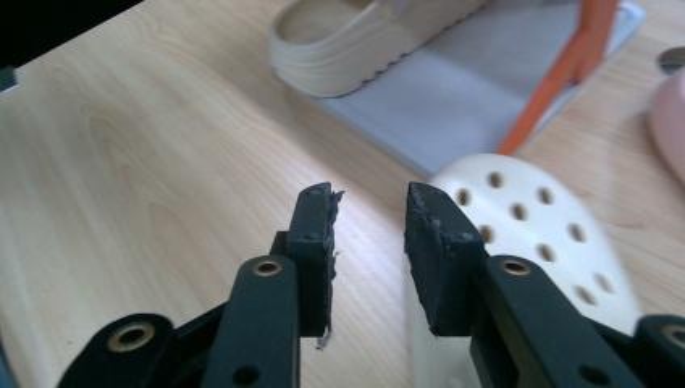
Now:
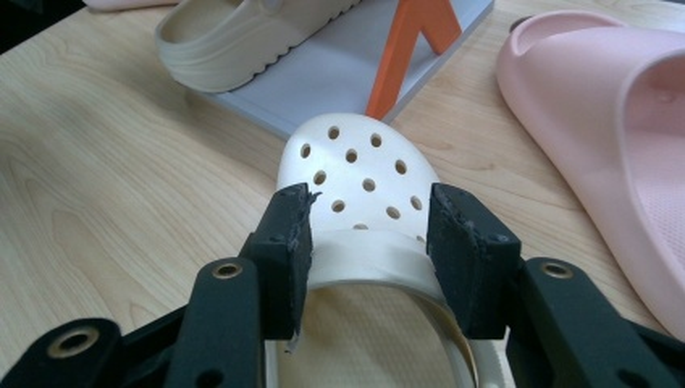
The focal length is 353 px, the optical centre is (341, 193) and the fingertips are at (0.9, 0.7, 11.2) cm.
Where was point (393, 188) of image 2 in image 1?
[574, 260]
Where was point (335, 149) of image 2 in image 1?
[499, 201]
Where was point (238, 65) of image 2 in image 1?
[352, 71]
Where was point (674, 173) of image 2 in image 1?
out of view
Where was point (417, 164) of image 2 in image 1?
[593, 230]
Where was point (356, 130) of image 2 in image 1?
[521, 180]
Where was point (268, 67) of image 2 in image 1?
[378, 74]
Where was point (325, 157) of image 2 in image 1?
[489, 209]
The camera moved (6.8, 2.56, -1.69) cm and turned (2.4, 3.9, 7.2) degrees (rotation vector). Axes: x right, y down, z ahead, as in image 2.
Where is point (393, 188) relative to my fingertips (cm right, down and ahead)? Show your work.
In image 1: (574, 260)
Lens distortion: small
Without the rotation = (574, 260) rotated by (-2.4, -3.9, -7.2) degrees = (550, 245)
Disparity in x = 550 - 393 = 157 px
Pixels from centre = 550 - 341 = 209 px
Depth = (focal length * move right - pixels from centre * move ahead) / disparity = (353 * 6.8 - 209 * (-1.69)) / 157 = (2400.4 - (-353.21)) / 157 = 2753.61 / 157 = 17.5 cm
Right of the camera = (x - centre x) * depth / focal length = (393 - 341) * 17.5 / 353 = 2.6 cm
Down from the camera = (y - centre y) * depth / focal length = (188 - 193) * 17.5 / 353 = -0.2 cm
Offset = (right, down, depth) - fingertips = (2.6, -0.2, 17.5) - (0.9, 0.7, 11.2) = (1.7, -0.9, 6.3) cm
Between the fingers? no
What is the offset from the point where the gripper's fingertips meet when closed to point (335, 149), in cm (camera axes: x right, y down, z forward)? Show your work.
In image 1: (499, 201)
Lens distortion: small
Without the rotation = (499, 201) rotated by (-2.4, -3.9, -7.2) degrees = (472, 197)
Disparity in x = 472 - 335 = 137 px
Pixels from centre = 472 - 341 = 131 px
Depth = (focal length * move right - pixels from centre * move ahead) / disparity = (353 * 6.8 - 131 * (-1.69)) / 137 = (2400.4 - (-221.39)) / 137 = 2621.79 / 137 = 19.1 cm
Right of the camera = (x - centre x) * depth / focal length = (335 - 341) * 19.1 / 353 = -0.3 cm
Down from the camera = (y - centre y) * depth / focal length = (149 - 193) * 19.1 / 353 = -2.4 cm
Offset = (right, down, depth) - fingertips = (-0.3, -2.4, 19.1) - (0.9, 0.7, 11.2) = (-1.2, -3.1, 7.9) cm
Between the fingers? no
